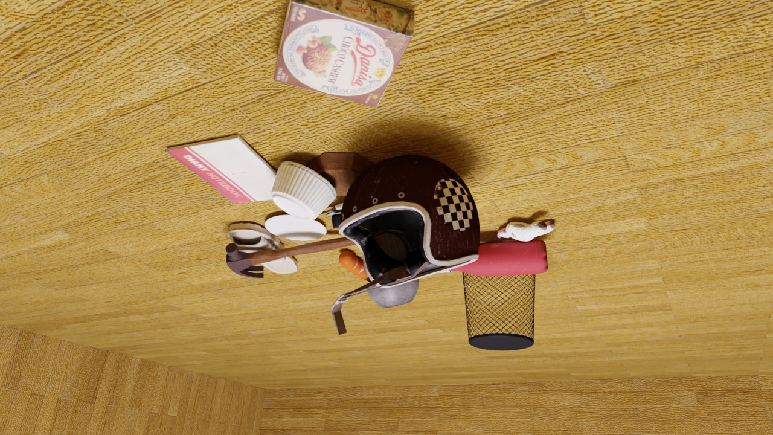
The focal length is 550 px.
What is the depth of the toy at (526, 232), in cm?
114.7
